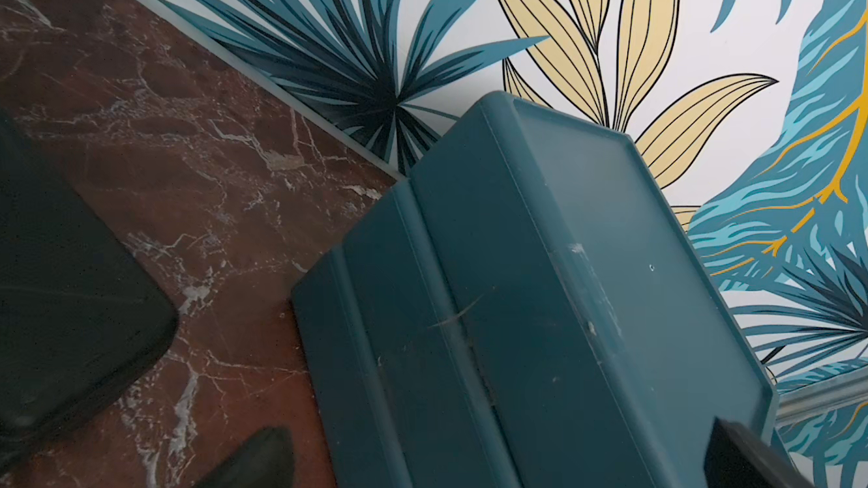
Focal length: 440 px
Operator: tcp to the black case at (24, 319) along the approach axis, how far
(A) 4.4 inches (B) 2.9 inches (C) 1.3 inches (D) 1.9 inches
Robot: B
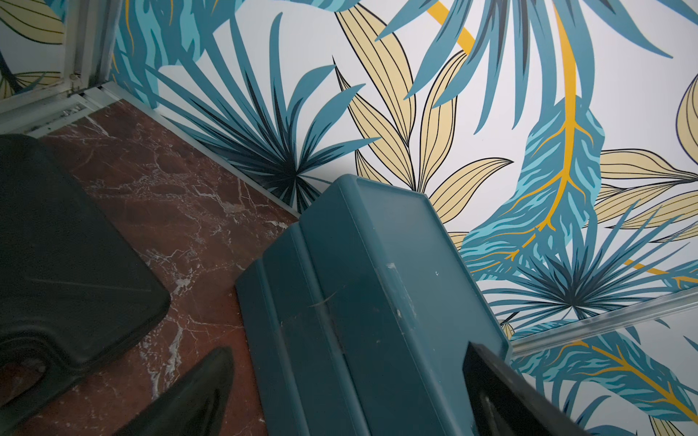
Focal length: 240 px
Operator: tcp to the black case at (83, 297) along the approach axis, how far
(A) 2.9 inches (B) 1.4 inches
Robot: A
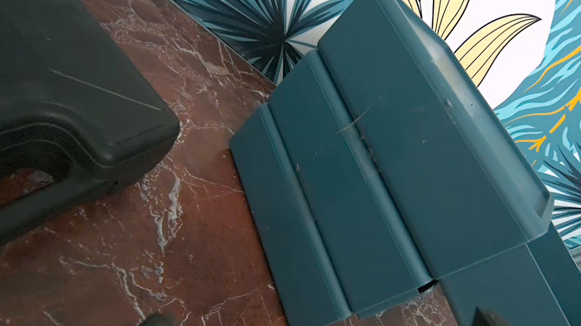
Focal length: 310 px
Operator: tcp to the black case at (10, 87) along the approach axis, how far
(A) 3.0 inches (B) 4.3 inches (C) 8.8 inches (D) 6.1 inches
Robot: B
